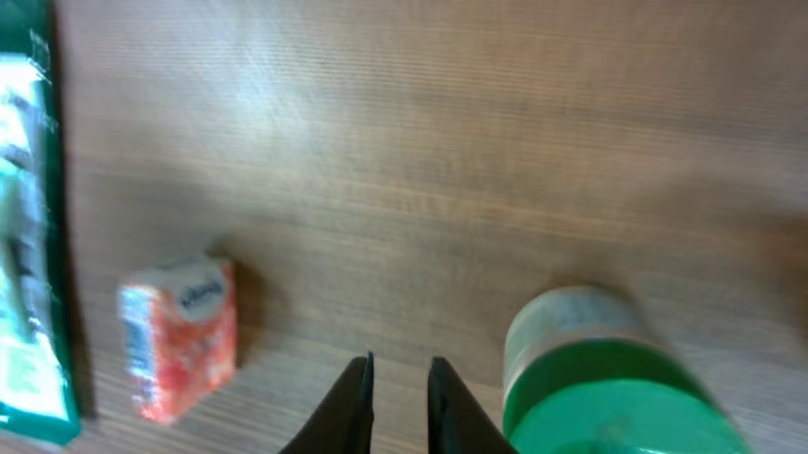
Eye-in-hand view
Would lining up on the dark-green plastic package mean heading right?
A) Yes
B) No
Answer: B
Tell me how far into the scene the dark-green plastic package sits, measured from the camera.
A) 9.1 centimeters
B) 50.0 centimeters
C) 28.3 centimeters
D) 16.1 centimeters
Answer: C
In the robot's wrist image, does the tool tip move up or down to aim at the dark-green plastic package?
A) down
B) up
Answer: A
